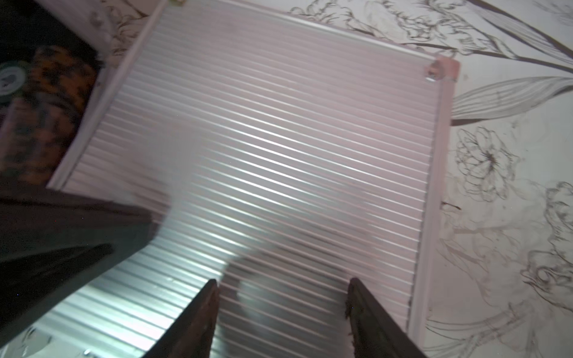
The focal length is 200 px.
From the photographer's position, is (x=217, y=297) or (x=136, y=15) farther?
(x=136, y=15)

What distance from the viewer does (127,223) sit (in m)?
0.087

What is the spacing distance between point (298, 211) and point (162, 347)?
0.074 m

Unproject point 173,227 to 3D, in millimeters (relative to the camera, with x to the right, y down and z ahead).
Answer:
(-60, 24, 107)

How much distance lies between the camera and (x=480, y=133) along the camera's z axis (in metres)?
0.193

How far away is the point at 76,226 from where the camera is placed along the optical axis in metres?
0.070

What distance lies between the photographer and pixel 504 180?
0.603ft

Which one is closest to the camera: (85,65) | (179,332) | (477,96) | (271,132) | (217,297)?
(179,332)

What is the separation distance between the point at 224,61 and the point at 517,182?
260 millimetres

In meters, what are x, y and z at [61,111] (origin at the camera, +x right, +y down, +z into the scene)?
(-0.165, -0.046, 0.146)

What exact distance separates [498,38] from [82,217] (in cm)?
36.5

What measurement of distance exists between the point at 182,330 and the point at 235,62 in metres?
0.132

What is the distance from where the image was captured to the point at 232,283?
10.3cm

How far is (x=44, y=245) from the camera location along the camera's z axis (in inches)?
2.50

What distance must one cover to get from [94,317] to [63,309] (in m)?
0.016

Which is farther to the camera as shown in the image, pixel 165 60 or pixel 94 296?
pixel 165 60

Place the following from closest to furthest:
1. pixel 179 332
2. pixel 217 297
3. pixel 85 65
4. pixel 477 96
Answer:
pixel 179 332 → pixel 217 297 → pixel 85 65 → pixel 477 96

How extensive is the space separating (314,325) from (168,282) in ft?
0.245

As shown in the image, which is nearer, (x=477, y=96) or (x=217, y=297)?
(x=217, y=297)

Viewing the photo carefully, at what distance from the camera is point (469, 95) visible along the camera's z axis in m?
0.202

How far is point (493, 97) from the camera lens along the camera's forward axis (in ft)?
0.661

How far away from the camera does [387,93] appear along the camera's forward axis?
0.422 ft

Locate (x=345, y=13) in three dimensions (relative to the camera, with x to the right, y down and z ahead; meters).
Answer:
(0.064, -0.168, 0.221)
